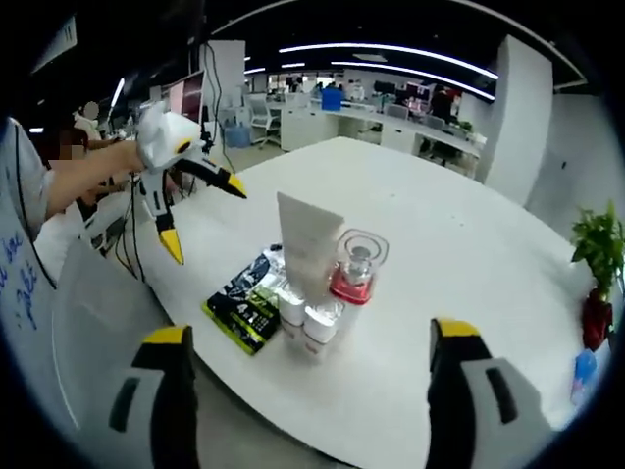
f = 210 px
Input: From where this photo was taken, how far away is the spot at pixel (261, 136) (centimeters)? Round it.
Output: About 317 cm from the camera.
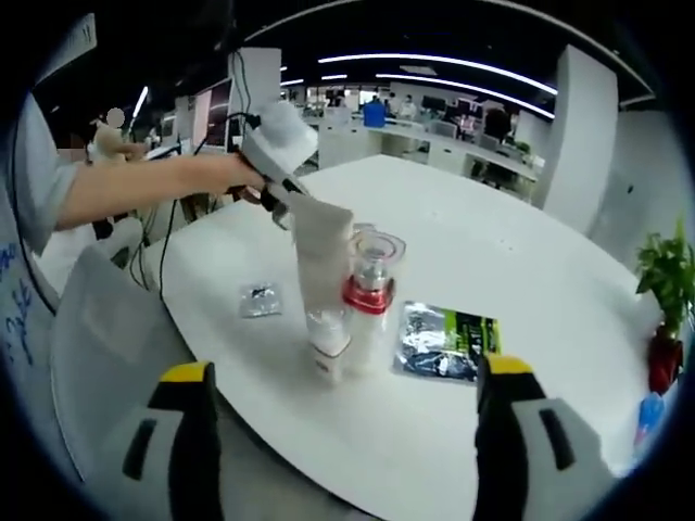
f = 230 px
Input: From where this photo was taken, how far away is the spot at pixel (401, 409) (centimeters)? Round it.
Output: About 20 cm from the camera.
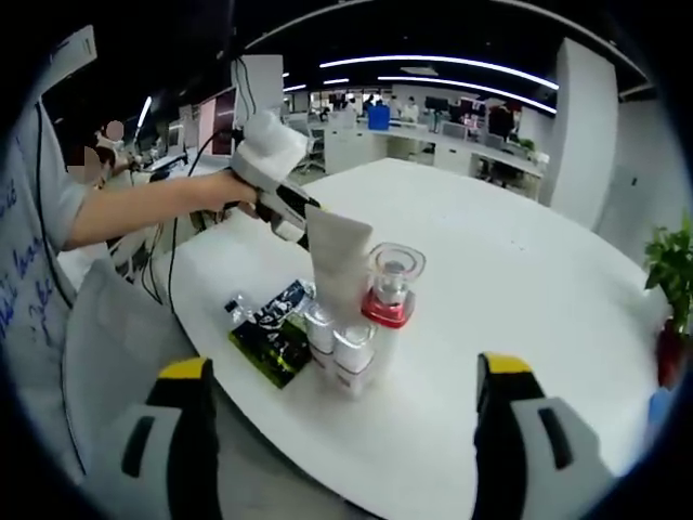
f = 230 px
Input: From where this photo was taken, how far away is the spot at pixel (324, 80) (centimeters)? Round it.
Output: About 436 cm from the camera.
